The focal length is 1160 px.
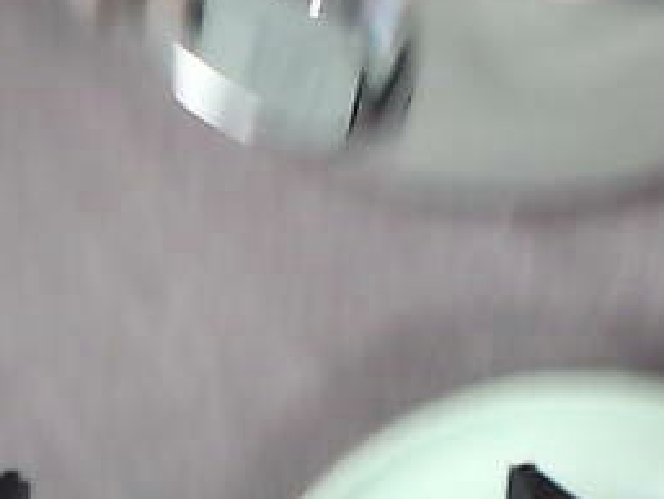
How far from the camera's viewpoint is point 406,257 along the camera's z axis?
1.051 ft

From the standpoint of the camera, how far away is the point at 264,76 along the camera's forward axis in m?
0.251

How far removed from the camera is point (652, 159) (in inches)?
11.58

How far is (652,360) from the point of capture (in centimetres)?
32.3

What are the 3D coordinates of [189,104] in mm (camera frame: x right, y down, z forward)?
(-39, -40, 322)

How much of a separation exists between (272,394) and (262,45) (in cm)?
10.6

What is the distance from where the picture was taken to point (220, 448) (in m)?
0.304

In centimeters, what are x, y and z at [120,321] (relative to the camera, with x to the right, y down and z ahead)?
(-5.6, 1.9, 30.7)

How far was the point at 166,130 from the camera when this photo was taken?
319mm

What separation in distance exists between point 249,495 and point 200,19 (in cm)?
12.6

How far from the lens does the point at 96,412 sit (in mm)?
302

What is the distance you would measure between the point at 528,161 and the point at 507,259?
4.9 centimetres

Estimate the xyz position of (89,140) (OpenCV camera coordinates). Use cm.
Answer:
(-6.7, -3.0, 31.6)

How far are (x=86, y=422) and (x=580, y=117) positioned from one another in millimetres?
146

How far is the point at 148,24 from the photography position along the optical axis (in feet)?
0.843

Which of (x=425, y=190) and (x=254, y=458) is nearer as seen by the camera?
(x=254, y=458)

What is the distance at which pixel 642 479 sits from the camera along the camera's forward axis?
0.309 metres

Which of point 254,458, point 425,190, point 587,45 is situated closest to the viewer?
point 587,45

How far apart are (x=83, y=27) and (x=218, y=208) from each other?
0.210ft

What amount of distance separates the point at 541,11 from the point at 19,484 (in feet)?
0.434

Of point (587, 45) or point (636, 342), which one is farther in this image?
point (636, 342)

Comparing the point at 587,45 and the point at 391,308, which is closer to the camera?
the point at 587,45

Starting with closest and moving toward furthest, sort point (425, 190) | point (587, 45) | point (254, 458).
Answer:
1. point (587, 45)
2. point (254, 458)
3. point (425, 190)
